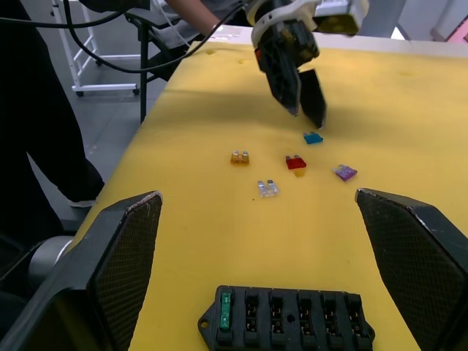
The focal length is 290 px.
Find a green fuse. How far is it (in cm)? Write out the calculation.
Position in the image: (226, 310)
Edges: (224, 331), (226, 292)
Size in pixels = √((226 - 224)² + (331 - 292)²) = 39 px
Real size ≈ 2.3 cm
Distance from the camera = focal length × real size / size in pixels = 290 × 2.3 / 39 = 17.1 cm
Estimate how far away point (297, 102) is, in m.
0.306
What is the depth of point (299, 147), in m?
0.318
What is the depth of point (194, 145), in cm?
31.4
